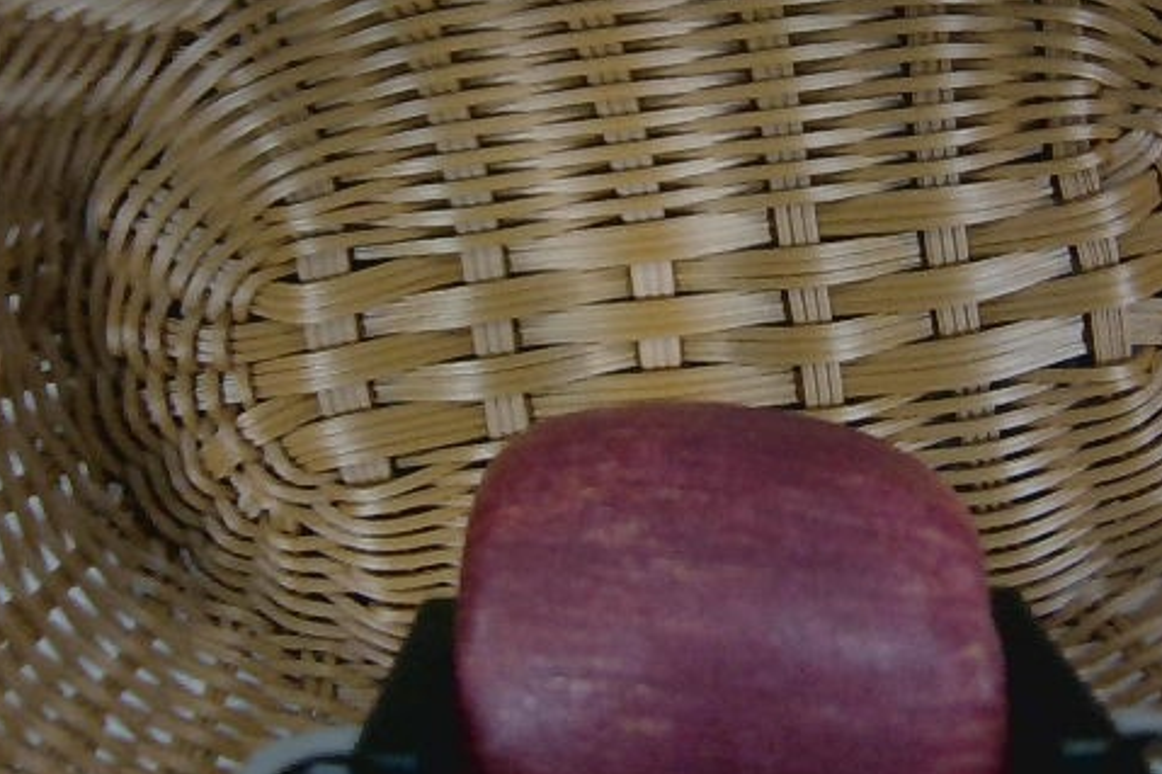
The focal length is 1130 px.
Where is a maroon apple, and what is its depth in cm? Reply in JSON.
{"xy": [726, 615], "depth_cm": 12.1}
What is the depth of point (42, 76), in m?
0.21
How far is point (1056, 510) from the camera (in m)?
0.25
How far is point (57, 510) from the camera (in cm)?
24.2
